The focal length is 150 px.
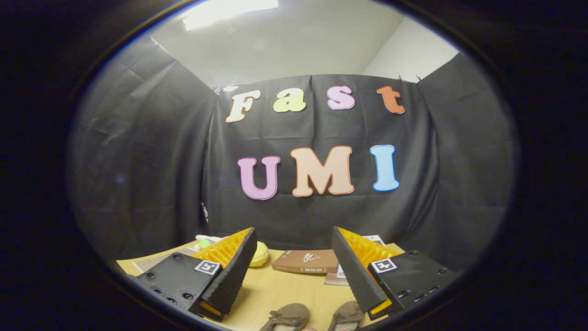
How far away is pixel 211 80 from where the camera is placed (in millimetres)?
1308

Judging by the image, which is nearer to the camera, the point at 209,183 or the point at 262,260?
the point at 262,260

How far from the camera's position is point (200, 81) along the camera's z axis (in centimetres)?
84.8

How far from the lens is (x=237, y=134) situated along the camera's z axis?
1.08 metres

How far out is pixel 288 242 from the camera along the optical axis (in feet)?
2.92

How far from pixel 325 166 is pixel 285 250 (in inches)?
27.11

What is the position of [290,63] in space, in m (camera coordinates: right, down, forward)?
(-0.087, -1.493, 1.373)

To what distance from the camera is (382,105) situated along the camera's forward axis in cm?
87.6

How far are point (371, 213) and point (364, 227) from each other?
110 mm

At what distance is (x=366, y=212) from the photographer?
0.82 metres

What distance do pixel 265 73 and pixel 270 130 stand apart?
3.794 feet

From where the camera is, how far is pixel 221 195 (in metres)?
1.01

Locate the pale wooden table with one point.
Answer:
(270, 290)

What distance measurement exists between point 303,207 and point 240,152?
63.1 centimetres

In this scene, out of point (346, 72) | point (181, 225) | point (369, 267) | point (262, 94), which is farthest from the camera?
point (346, 72)

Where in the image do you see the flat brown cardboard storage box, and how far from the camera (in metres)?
[307,261], 0.510 metres

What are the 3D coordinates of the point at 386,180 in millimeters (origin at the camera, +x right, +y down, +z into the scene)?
(545, 64, 818)

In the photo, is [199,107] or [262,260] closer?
[262,260]

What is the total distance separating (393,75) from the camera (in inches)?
38.77
